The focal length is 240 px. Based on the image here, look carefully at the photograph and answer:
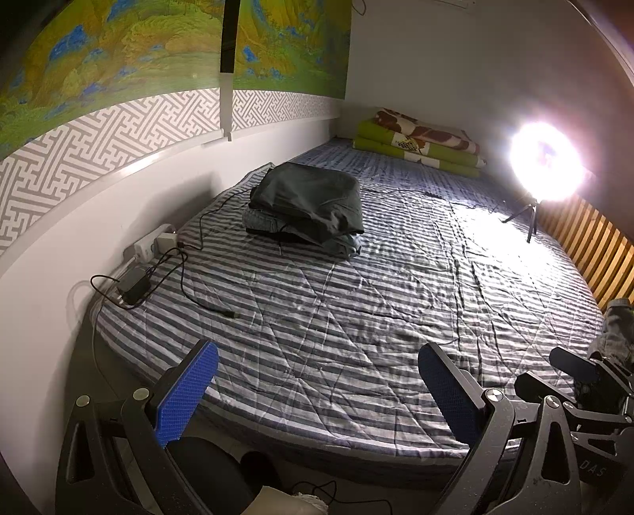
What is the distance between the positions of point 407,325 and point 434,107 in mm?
1927

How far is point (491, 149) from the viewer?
148.6 centimetres

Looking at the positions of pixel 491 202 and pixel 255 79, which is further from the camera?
pixel 491 202

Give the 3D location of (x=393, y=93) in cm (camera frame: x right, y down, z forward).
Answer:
(60.3, -140.6, 151.5)

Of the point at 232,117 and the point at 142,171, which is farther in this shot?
the point at 232,117

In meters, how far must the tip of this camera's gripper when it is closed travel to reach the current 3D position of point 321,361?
0.23

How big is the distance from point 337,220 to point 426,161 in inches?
49.21

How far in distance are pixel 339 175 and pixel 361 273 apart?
322 mm

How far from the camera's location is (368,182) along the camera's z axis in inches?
37.06

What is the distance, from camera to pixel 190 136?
48.5 cm

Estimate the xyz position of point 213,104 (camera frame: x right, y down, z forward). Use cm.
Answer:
(-28.3, -44.8, 50.7)

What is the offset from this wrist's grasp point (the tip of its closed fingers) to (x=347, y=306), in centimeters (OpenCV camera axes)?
(5.2, 3.1, 29.3)

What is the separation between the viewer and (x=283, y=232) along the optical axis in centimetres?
56.0

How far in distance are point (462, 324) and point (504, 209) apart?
3.016 ft

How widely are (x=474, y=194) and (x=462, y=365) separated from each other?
3.511 feet

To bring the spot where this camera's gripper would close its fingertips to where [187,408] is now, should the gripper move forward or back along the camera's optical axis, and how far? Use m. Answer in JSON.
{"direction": "back", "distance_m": 0.054}

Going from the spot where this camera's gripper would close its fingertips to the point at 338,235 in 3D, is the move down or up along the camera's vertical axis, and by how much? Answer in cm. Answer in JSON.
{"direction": "up", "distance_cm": 10.7}

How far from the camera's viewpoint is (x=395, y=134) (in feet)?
4.46

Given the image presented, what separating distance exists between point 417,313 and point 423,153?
4.465 feet

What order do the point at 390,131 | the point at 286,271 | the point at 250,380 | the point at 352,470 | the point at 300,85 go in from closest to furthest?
the point at 352,470 → the point at 250,380 → the point at 286,271 → the point at 300,85 → the point at 390,131

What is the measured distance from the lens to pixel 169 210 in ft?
1.85

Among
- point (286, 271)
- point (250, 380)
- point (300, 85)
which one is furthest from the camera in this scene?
point (300, 85)

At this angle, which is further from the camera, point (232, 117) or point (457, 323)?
point (232, 117)

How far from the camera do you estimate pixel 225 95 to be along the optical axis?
0.52 metres

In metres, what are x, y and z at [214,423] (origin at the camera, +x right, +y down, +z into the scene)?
(-0.137, 0.204, 0.255)

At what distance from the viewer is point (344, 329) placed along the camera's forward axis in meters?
0.39

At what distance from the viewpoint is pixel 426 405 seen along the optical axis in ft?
0.92
